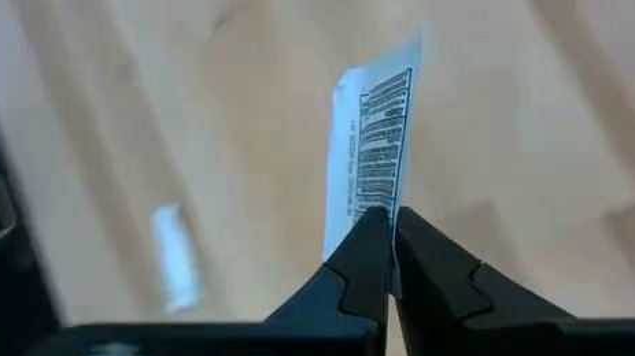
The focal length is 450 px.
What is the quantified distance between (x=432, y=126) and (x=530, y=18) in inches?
1.93

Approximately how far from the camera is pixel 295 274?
20.2 centimetres

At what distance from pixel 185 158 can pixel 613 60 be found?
7.41 inches

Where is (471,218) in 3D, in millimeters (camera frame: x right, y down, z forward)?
(56, 15, 158)

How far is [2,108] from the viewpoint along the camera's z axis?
1.027ft

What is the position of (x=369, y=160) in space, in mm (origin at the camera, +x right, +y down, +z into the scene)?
(13, -4, 113)

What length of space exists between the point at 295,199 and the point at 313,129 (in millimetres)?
32

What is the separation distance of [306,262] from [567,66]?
128 mm

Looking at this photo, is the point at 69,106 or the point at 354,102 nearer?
the point at 354,102

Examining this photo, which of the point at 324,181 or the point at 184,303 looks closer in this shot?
the point at 324,181

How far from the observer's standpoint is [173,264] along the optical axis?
9.54 inches

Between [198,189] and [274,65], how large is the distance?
0.075 m

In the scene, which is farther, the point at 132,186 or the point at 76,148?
the point at 76,148

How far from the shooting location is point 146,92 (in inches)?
9.43

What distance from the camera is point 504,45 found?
0.145 meters

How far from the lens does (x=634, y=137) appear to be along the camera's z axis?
129 millimetres

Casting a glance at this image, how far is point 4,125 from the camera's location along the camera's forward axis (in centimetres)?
31.4

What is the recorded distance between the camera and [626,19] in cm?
12.6

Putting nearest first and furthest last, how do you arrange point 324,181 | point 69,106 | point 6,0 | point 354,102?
point 354,102, point 324,181, point 69,106, point 6,0

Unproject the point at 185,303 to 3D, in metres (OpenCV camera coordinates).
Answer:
(-0.067, 0.064, 0.241)

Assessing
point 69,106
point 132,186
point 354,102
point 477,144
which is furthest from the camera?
point 69,106

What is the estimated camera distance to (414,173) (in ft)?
0.550

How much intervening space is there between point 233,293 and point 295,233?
0.049 m
